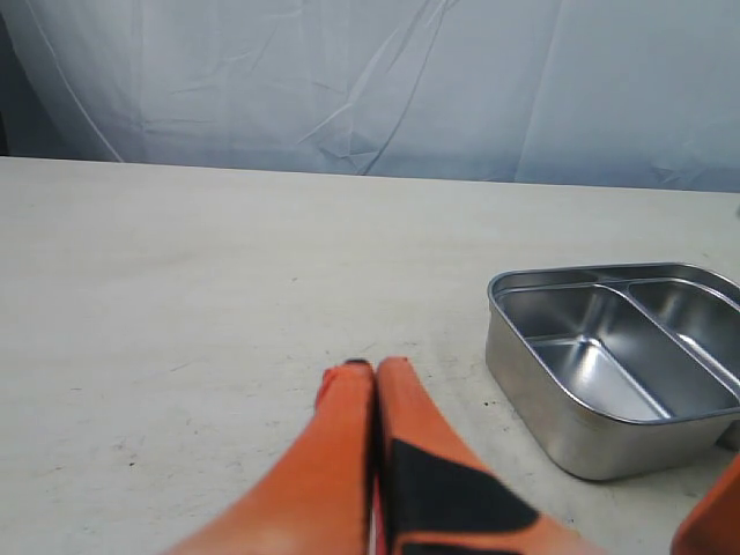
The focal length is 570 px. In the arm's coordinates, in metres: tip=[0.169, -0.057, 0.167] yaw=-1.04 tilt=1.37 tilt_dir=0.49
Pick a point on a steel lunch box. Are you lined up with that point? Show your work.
Steel lunch box: at (578, 429)
Going straight down, the gripper lands: below the image
Gap right in the image ≈ 0.143 m
Gap up in the image ≈ 0.133 m
Image right, in the arm's axes = (cos(yaw), sin(yaw)) = (cos(-1.04), sin(-1.04)) = (0.506, -0.862)
Image up, in the arm's axes = (-sin(yaw), cos(yaw)) = (0.862, 0.506)
Move = gap right × image right + gap up × image up = 0.143 × (0.506, -0.862) + 0.133 × (0.862, 0.506) = (0.187, -0.056) m
Goal = tip + move = (0.169, -0.057) + (0.187, -0.056) = (0.356, -0.113) m
Length of the move = √(0.187² + (-0.056)²) = 0.195 m
Lined up (within 0.02 m)? 0.195 ≥ 0.02, so no
